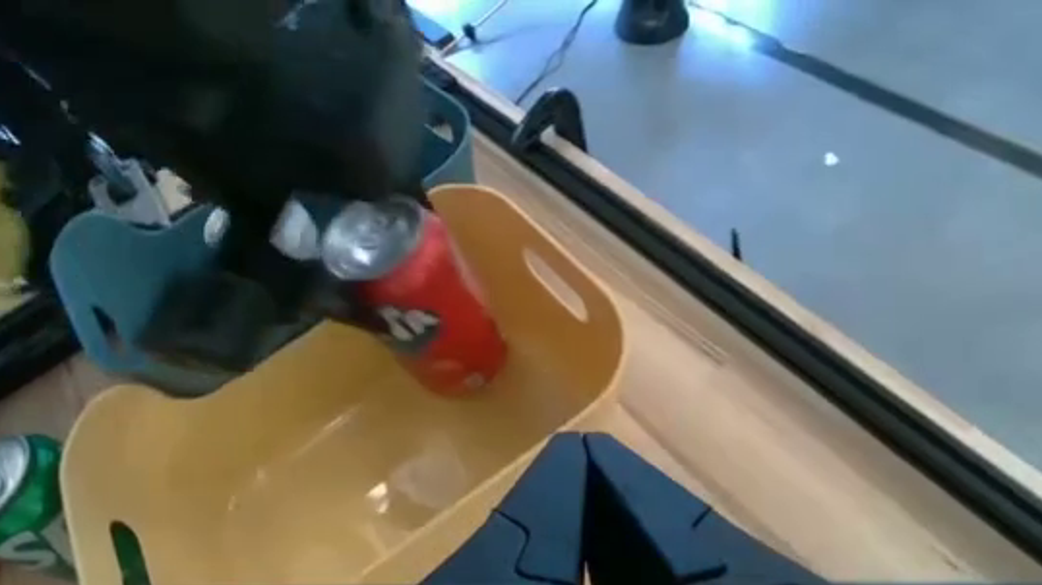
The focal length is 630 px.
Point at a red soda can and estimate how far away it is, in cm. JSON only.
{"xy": [390, 252], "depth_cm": 27.6}
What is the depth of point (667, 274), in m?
0.46
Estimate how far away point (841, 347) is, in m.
0.39
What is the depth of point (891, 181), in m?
1.56
